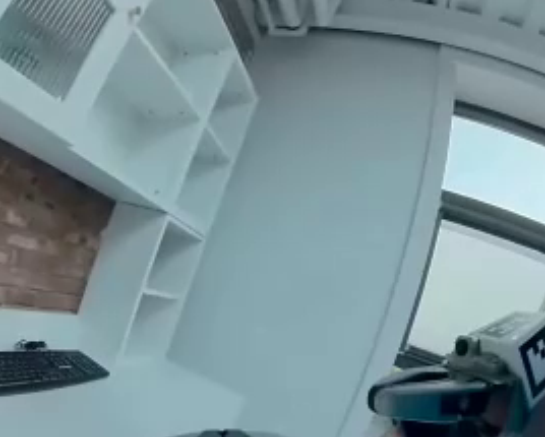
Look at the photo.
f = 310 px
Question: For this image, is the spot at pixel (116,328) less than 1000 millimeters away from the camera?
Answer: Yes.

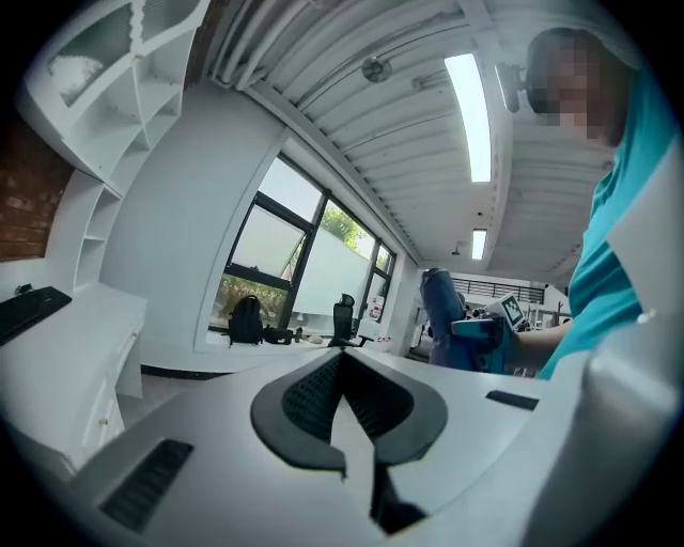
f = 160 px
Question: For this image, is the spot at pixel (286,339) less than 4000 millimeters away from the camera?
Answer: Yes.

